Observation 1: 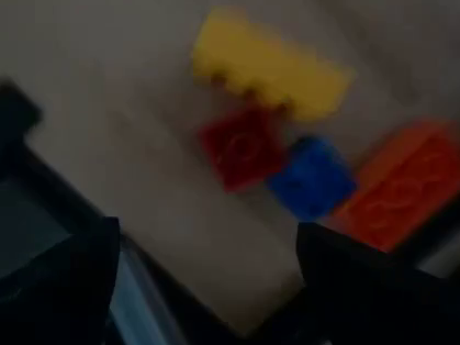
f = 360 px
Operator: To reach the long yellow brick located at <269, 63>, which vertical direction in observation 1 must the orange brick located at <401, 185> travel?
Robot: Up
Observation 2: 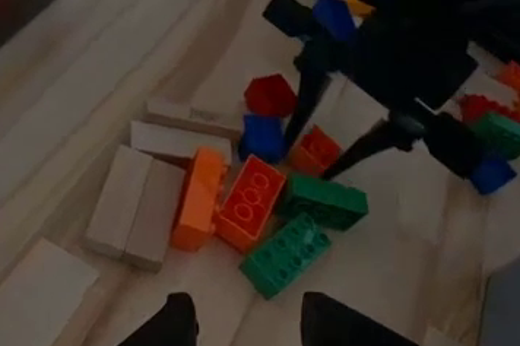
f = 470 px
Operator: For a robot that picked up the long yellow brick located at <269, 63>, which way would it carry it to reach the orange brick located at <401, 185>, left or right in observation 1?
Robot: Right
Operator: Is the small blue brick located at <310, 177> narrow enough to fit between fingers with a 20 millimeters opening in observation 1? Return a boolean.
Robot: False
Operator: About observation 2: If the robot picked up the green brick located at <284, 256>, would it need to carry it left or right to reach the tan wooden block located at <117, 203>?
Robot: Left
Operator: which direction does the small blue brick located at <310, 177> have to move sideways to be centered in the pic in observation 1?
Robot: Left
